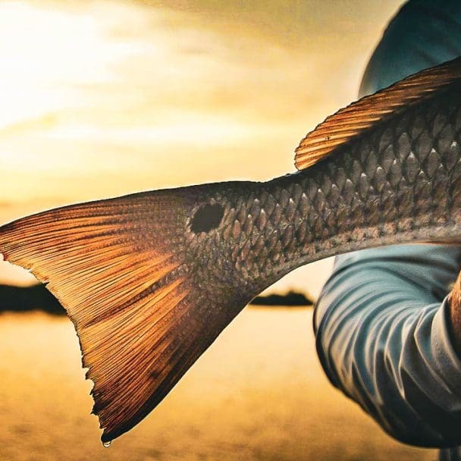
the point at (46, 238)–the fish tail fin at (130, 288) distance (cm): 6.5
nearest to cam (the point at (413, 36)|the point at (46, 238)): point at (46, 238)
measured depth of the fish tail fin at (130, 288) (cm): 68.8
